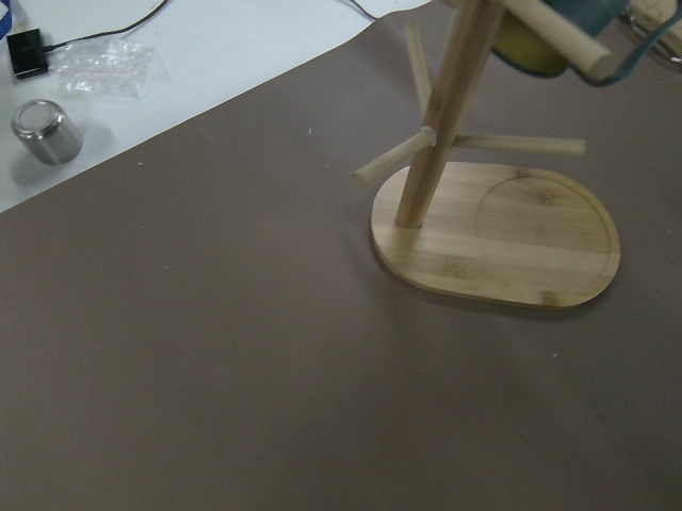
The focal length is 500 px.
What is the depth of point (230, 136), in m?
0.477
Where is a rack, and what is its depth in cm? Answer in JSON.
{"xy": [490, 234], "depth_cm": 43.5}
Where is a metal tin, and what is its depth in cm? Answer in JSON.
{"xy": [46, 130], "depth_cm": 53.2}
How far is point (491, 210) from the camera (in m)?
0.446
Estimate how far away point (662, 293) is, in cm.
42.8
